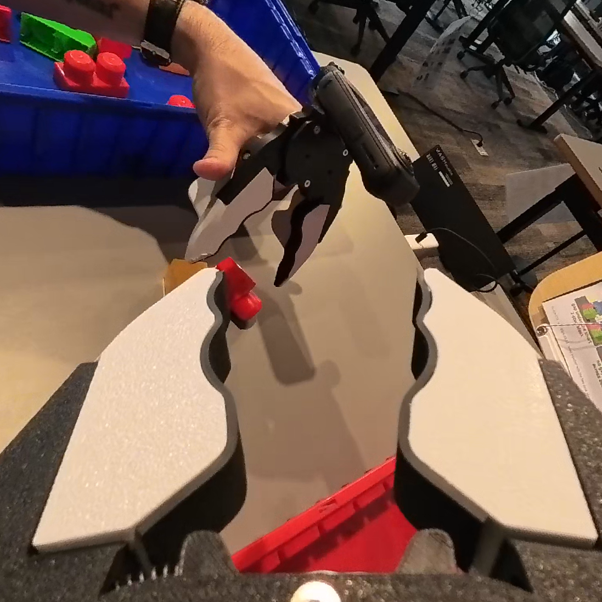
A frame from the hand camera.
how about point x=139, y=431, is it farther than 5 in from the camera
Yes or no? No.
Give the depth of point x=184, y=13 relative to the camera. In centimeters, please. Approx. 32.6 cm.
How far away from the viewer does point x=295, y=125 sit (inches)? Approx. 12.7 in.
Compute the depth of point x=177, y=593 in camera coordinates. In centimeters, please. Approx. 5.2 cm.
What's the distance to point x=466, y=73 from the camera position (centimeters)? Approx. 384.0 cm.
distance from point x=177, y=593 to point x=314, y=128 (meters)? Approx. 0.318 m.
